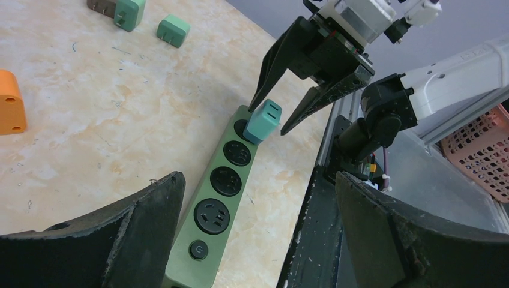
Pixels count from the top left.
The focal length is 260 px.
Query: In a camera coordinate system whose z axis points into the scene, would the plug located at (174, 28) sit at a higher z than the green power strip located at (200, 242)?
(A) no
(B) yes
Result: B
Query: With image rows numbered from the top starting at zero, is the row number of the green power strip located at (200, 242) smaller than that of the plug located at (174, 28)?
(A) no
(B) yes
Result: A
